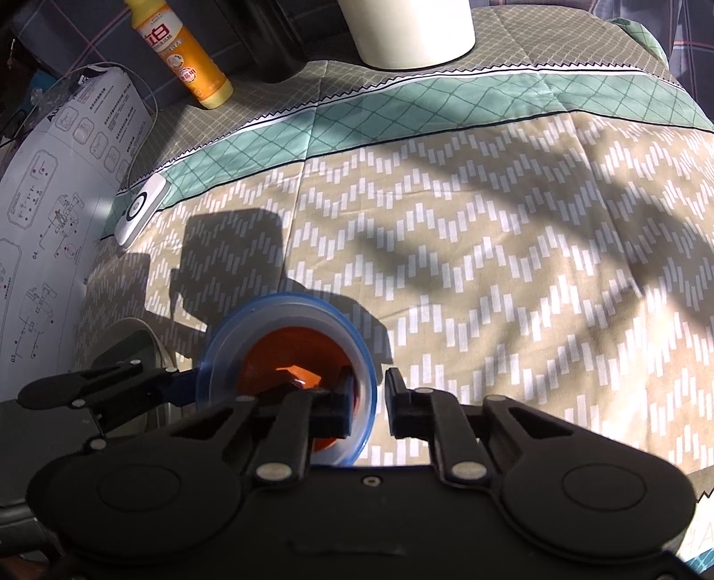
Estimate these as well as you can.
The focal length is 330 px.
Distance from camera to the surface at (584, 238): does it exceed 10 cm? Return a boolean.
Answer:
true
